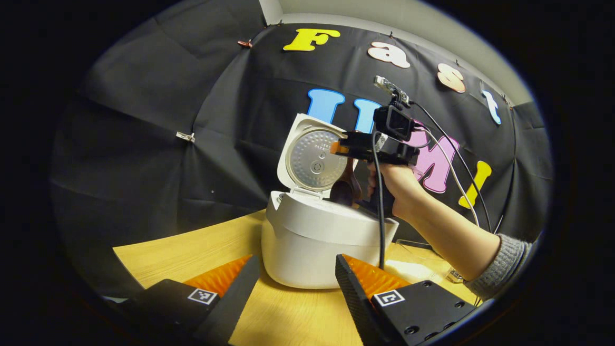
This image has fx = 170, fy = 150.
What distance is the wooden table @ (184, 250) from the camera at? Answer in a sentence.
It's roughly 0.221 m from the lens.

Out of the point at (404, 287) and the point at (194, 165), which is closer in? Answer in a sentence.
The closer one is the point at (404, 287).

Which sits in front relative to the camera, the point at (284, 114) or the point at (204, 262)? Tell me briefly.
Closer: the point at (204, 262)

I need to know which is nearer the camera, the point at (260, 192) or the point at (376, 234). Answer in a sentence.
The point at (376, 234) is nearer the lens.

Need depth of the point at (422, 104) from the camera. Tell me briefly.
Roughly 0.610 m.

